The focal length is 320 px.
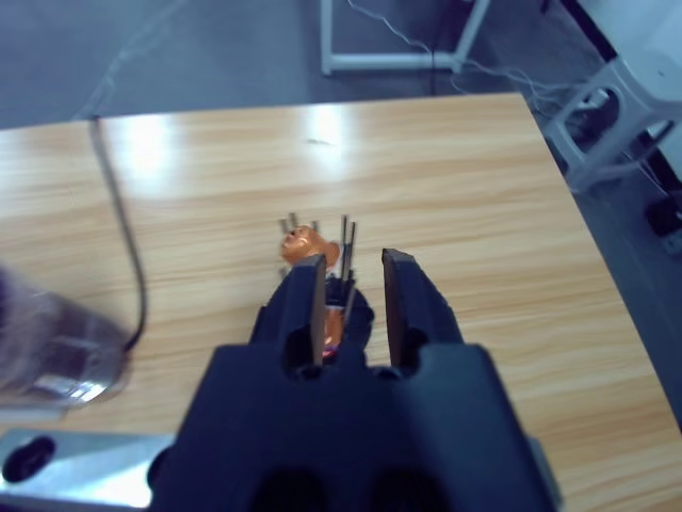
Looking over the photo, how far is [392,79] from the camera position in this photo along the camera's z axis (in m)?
1.638

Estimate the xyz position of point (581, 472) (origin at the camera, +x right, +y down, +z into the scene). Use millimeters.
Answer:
(252, 219, 338)

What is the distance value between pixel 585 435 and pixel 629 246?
138.9 cm

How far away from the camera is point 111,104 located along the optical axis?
4.702 feet

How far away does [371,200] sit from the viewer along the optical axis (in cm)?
45.2

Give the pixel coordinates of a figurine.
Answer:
[314, 251]

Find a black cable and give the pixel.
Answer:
(129, 245)

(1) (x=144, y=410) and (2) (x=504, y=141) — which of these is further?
(2) (x=504, y=141)

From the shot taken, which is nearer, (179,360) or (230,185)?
(179,360)

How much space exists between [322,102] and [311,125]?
1.201 m

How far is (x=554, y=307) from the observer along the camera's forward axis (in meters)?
0.410

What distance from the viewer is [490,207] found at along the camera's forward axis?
0.461 m

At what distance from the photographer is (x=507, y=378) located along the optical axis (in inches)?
14.64

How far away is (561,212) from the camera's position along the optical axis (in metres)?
0.468

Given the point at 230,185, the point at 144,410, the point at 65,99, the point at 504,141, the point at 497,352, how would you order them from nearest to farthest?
1. the point at 144,410
2. the point at 497,352
3. the point at 230,185
4. the point at 504,141
5. the point at 65,99

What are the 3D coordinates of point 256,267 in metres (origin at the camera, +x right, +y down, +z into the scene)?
(-0.119, -0.005, 0.402)

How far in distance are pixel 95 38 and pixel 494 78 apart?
6.974ft

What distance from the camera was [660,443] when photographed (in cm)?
35.5

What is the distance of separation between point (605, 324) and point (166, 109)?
176.5cm
